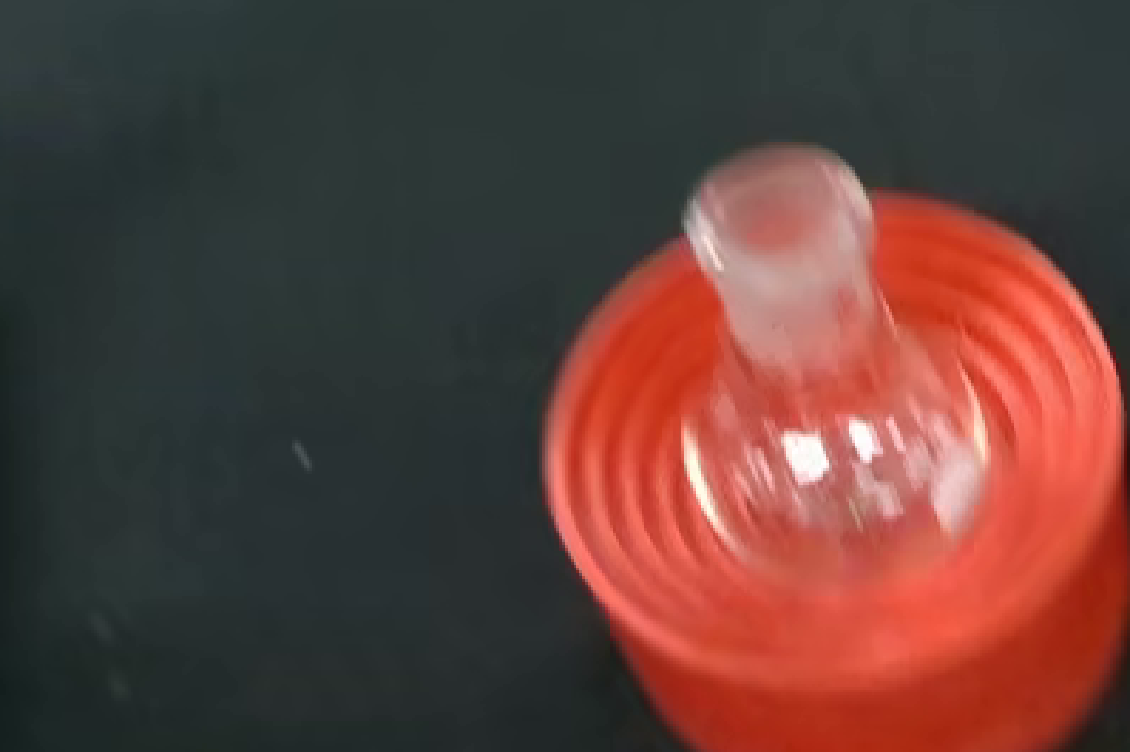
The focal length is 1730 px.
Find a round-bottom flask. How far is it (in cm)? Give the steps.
Pixel: (821, 390)
Edges: (738, 156), (876, 568)
Size in the image = sqrt((876 - 738)^2 + (568 - 156)^2) = 434 px
Actual size ≈ 6.9 cm
Distance = focal length * actual size / size in the image = 1730 * 6.9 / 434 = 27.5 cm
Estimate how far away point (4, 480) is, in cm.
38.2
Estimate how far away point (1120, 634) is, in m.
0.29
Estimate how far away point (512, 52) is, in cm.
43.5
